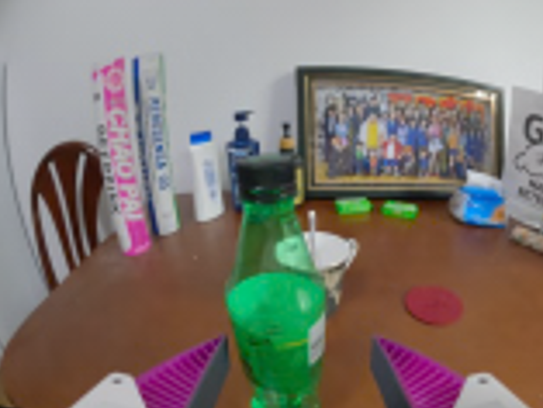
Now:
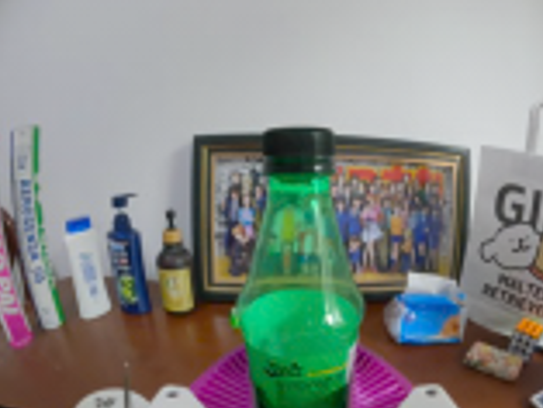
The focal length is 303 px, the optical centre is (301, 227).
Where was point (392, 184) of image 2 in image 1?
[448, 110]
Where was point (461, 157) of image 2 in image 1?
[497, 93]
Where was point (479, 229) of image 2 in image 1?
[512, 146]
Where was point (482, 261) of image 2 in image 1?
[516, 169]
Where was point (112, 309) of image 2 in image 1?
[225, 212]
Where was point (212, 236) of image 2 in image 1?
[314, 146]
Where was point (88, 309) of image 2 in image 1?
[206, 211]
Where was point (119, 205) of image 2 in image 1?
[240, 119]
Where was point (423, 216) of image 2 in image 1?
[471, 135]
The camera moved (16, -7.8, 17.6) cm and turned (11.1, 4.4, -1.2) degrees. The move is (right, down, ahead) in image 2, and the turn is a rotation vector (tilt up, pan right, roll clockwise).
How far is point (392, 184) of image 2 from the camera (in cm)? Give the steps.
In image 1: (448, 110)
Lens distortion: too large to triangulate
Estimated depth ≈ 62.9 cm
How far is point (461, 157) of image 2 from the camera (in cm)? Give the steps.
In image 1: (497, 93)
Lens distortion: too large to triangulate
Estimated depth ≈ 60.9 cm
